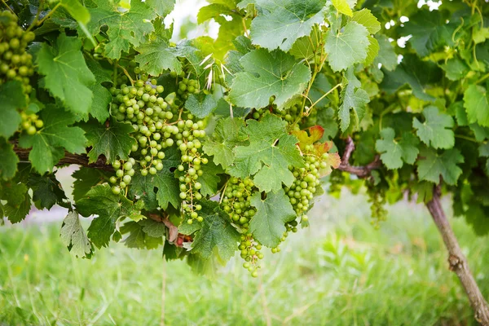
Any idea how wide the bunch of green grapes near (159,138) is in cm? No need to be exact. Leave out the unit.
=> 15
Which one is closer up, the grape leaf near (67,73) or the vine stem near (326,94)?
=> grape leaf
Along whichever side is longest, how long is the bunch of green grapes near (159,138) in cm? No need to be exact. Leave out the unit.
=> 22
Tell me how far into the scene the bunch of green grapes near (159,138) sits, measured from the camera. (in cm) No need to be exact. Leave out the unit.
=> 97
